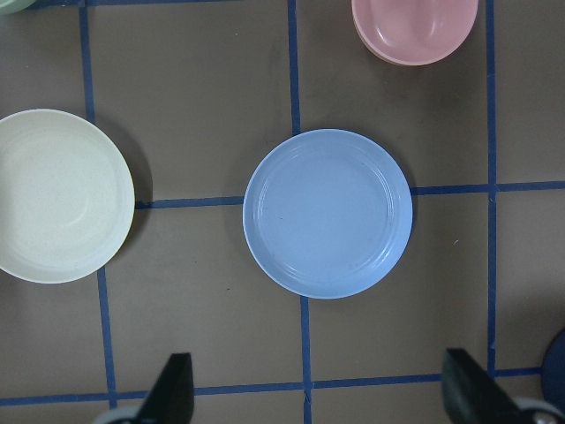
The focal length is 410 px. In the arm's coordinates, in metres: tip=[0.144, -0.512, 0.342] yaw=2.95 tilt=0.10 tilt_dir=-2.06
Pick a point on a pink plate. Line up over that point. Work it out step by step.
Pink plate: pixel (404, 31)
Spot straight below the gripper: (287, 254)
Gap right in the image ≈ 0.143 m
Gap up in the image ≈ 0.262 m
Image right, in the arm's axes = (cos(yaw), sin(yaw)) = (cos(2.95), sin(2.95)) = (-0.982, 0.190)
Image up, in the arm's axes = (-sin(yaw), cos(yaw)) = (-0.190, -0.982)
Move = gap right * image right + gap up * image up = 0.143 * (-0.982, 0.190) + 0.262 * (-0.190, -0.982) = (-0.190, -0.230) m
Target = tip + move = (0.144, -0.512) + (-0.190, -0.230) = (-0.046, -0.742) m
Length of the move = sqrt((-0.190)^2 + (-0.230)^2) = 0.298 m
Lined up before the move (within 0.02 m)? 0.298 >= 0.02, so no
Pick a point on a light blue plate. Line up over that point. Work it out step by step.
Light blue plate: pixel (328, 200)
Spot straight below the gripper: (287, 254)
Gap right in the image ≈ 0.051 m
Gap up in the image ≈ 0.064 m
Image right, in the arm's axes = (cos(yaw), sin(yaw)) = (cos(2.95), sin(2.95)) = (-0.982, 0.190)
Image up, in the arm's axes = (-sin(yaw), cos(yaw)) = (-0.190, -0.982)
Move = gap right * image right + gap up * image up = 0.051 * (-0.982, 0.190) + 0.064 * (-0.190, -0.982) = (-0.062, -0.053) m
Target = tip + move = (0.144, -0.512) + (-0.062, -0.053) = (0.082, -0.565) m
Length of the move = sqrt((-0.062)^2 + (-0.053)^2) = 0.082 m
Lined up before the move (within 0.02 m)? 0.082 >= 0.02, so no
